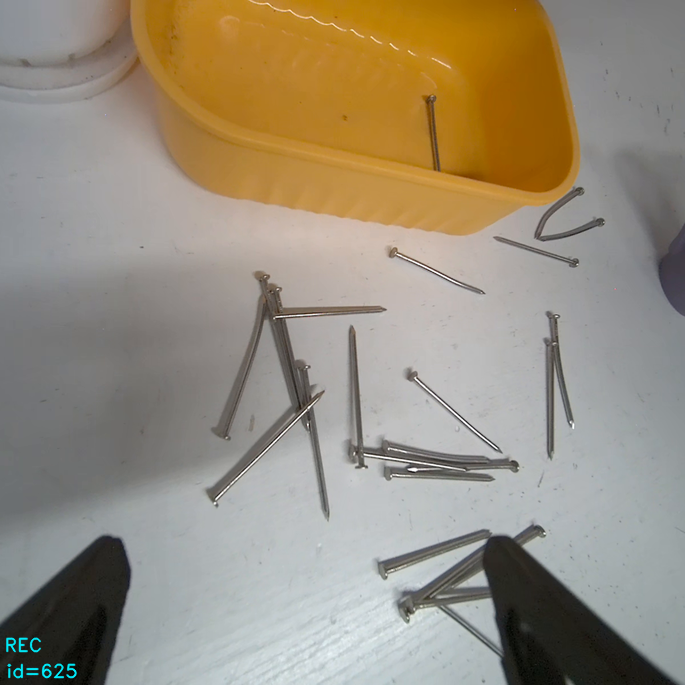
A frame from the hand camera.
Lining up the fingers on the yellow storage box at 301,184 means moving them 0.4 centimetres to the left and 6.4 centimetres up.
